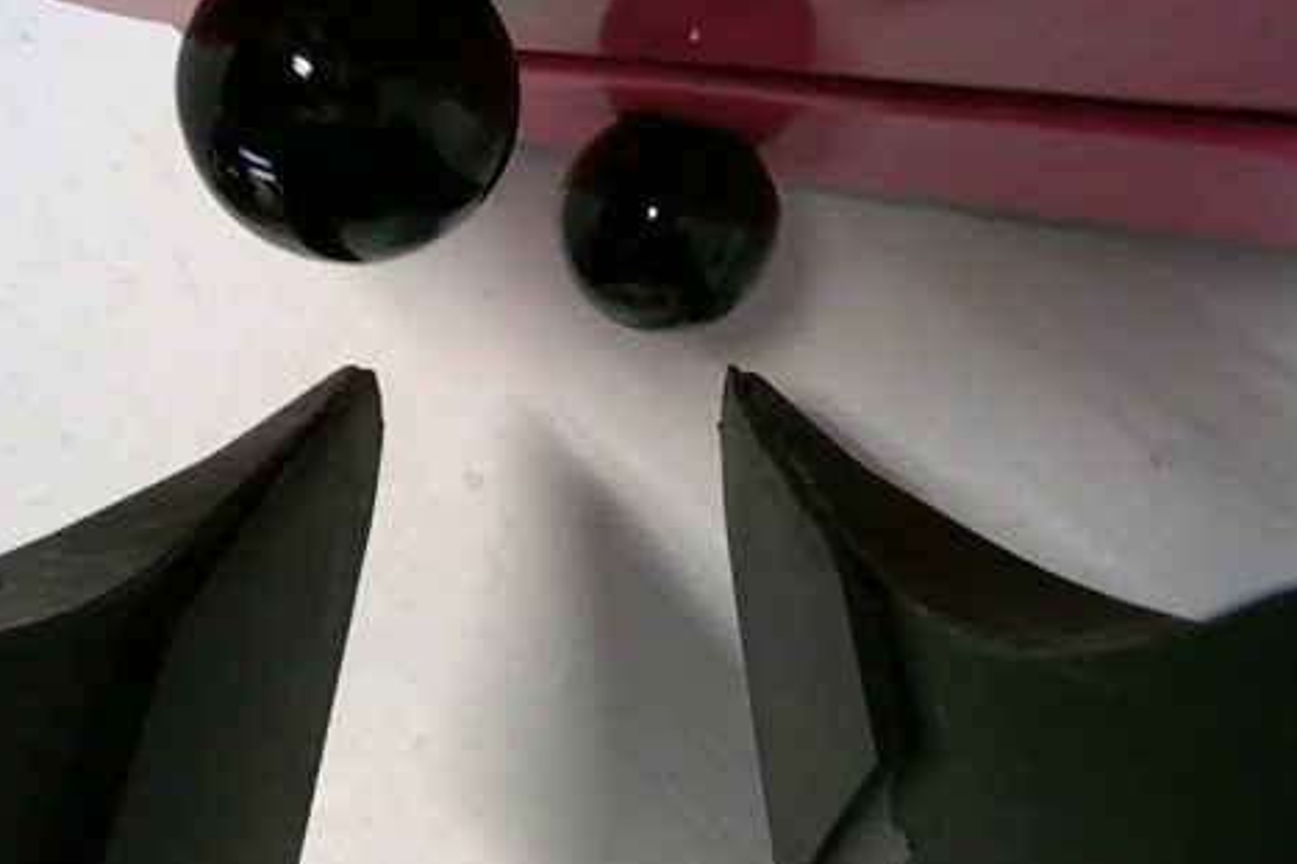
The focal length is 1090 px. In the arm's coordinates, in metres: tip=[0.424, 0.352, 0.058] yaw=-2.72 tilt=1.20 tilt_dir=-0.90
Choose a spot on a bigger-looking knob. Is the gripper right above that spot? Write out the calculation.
Bigger-looking knob: at (348, 95)
Where the gripper would land: (683, 424)
Error right in the picture ≈ 0.023 m (as if seen from straight overhead; perspective puts the point's pixel left of the landing spot)
Error up in the picture ≈ 0.017 m
Picture right, in the arm's axes = (cos(yaw), sin(yaw)) = (cos(-2.72), sin(-2.72)) = (-0.912, -0.409)
Picture up, in the arm's axes = (-sin(yaw), cos(yaw)) = (0.409, -0.912)
Move = error right · picture right + error up · picture up = 0.023 · (-0.912, -0.409) + 0.017 · (0.409, -0.912) = (-0.014, -0.025) m
Goal = tip + move = (0.424, 0.352) + (-0.014, -0.025) = (0.410, 0.327) m
Distance to move = √((-0.014)² + (-0.025)²) = 0.029 m
Lined up (within 0.02 m)? 0.029 ≥ 0.02, so no
